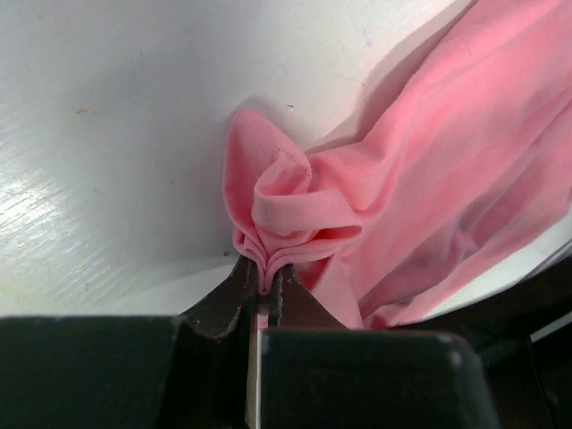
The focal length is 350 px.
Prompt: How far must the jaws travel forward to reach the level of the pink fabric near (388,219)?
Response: Approx. 1.1 inches.

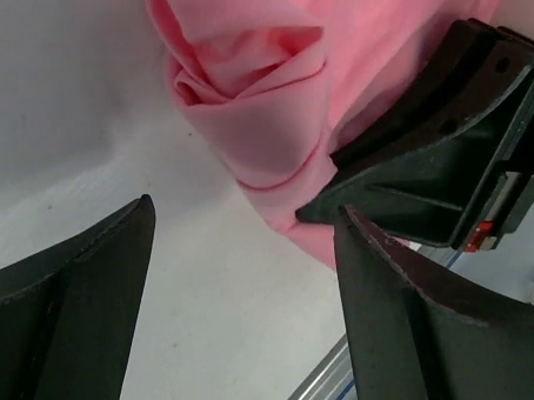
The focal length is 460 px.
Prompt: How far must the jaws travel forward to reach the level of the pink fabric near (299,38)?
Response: Approx. 1.9 inches.

